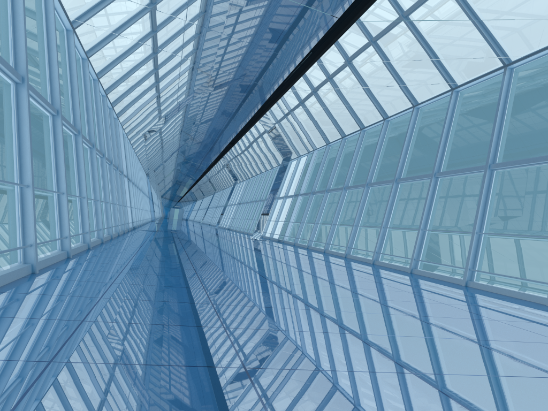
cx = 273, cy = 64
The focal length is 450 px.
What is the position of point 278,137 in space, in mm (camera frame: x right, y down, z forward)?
(172, 2784, 17166)

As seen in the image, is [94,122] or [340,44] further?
[94,122]

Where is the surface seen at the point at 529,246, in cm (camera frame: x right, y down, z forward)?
(2193, 1568, 3888)

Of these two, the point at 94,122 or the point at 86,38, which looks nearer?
the point at 86,38

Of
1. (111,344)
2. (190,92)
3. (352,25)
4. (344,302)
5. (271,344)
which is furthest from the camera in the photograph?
(190,92)

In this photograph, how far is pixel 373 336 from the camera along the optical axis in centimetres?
354

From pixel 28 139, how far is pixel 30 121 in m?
0.25

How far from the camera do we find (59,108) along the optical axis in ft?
25.1

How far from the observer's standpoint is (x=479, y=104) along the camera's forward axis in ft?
142

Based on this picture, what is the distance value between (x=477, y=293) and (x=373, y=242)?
26510 mm

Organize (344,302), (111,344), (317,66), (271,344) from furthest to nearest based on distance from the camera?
(317,66), (344,302), (271,344), (111,344)

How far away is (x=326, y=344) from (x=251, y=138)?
13.6 meters

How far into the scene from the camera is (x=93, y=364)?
2338mm

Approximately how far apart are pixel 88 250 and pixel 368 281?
17.1ft

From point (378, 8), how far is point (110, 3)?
4.85 meters

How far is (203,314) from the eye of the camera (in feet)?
12.4

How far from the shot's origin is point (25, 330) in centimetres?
283

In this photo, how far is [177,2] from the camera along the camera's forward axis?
7381 millimetres

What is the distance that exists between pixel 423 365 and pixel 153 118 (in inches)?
604

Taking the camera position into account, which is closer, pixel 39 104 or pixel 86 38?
pixel 39 104

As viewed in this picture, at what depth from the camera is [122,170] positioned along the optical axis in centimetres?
1878

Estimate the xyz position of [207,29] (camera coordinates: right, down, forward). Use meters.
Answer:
(-1.18, -0.61, 8.04)

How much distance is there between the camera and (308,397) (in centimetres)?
215
